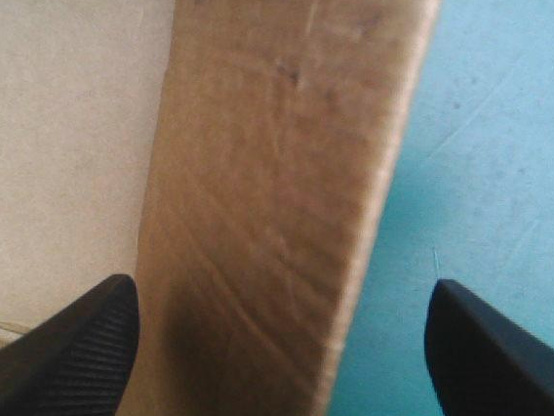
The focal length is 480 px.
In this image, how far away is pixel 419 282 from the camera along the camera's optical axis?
17.7 cm

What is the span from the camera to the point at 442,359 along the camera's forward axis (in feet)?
0.371

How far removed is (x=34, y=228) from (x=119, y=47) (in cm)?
7.7

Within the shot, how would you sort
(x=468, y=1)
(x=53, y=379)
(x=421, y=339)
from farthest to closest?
(x=421, y=339) → (x=468, y=1) → (x=53, y=379)

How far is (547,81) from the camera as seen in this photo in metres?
0.155

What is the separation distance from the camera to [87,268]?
0.617ft

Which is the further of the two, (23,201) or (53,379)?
(23,201)

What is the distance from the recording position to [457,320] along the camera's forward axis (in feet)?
0.343

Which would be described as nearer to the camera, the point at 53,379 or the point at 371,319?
the point at 53,379

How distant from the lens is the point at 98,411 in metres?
0.102

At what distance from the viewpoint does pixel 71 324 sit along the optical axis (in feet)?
0.305

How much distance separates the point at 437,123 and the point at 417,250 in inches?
1.79

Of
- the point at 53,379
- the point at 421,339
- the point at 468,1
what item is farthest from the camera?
the point at 421,339

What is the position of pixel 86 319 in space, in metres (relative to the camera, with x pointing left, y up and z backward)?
(0.037, -0.021, -0.095)

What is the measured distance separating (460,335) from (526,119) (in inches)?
3.54

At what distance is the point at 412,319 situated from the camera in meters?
0.181

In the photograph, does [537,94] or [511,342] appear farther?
[537,94]

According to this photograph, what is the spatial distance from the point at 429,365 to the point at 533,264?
0.074 metres

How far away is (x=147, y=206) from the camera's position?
172 mm

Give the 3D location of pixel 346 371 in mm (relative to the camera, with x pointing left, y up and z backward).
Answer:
(-27, -63, -189)

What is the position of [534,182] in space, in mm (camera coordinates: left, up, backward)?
(-87, 9, -163)

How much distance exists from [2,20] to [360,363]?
0.180 meters

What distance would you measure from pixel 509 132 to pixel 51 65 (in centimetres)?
16.0
